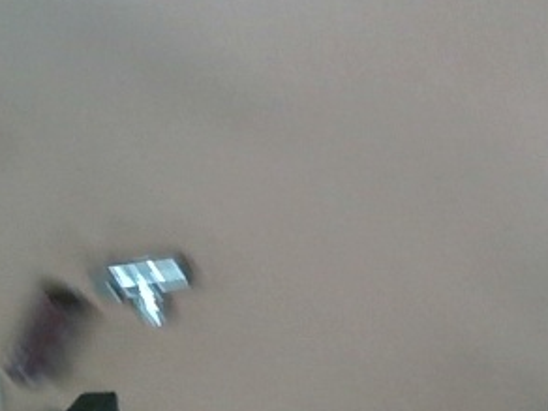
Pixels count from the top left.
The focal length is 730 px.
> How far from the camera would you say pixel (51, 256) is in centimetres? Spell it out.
fifty-one centimetres
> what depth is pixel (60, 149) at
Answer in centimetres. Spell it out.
fifty centimetres
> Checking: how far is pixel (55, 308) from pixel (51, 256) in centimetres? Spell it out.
four centimetres
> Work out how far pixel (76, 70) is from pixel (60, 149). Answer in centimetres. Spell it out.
five centimetres
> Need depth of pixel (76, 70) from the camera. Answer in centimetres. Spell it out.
forty-nine centimetres
